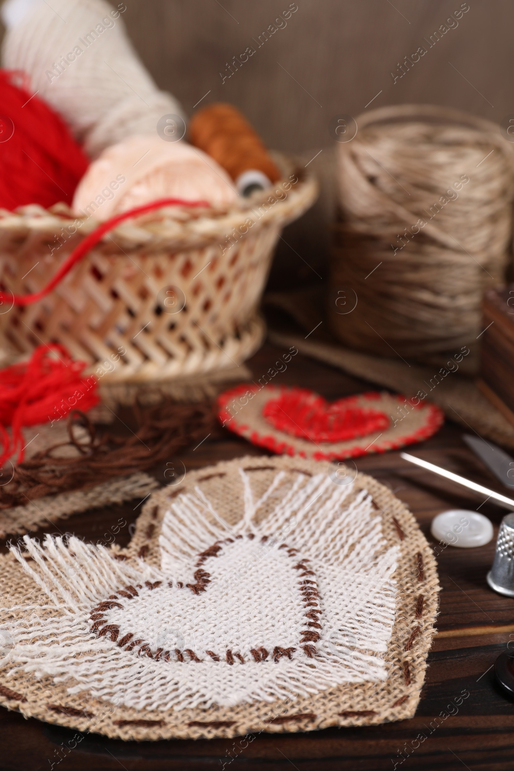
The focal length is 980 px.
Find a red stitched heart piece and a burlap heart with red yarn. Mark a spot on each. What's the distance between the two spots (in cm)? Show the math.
Red stitched heart piece: pixel (322, 416), depth: about 33.5 cm
Burlap heart with red yarn: pixel (326, 421), depth: about 33.3 cm
Offset in the image plane: about 0.2 cm
Depth offset = 33.5 - 33.3 = 0.2 cm
Distance = sqrt(offset in the image plane^2 + depth offset^2) = sqrt(0.2^2 + 0.2^2) = 0.3 cm
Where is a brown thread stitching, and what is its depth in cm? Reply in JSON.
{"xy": [197, 589], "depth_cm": 25.8}
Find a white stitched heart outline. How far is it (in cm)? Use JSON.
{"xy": [221, 603], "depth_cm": 25.5}
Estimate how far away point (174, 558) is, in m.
0.268
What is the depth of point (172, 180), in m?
0.341
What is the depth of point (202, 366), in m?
0.363
